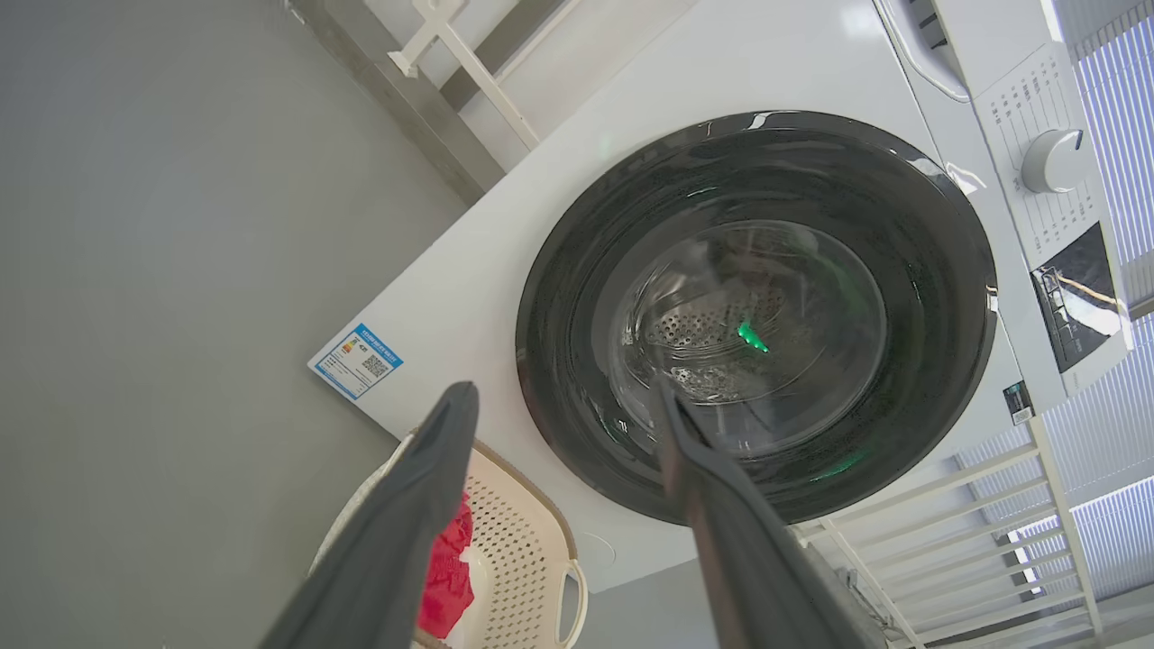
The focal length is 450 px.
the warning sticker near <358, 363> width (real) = 6.3 cm
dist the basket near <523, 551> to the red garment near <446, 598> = 17.2 cm
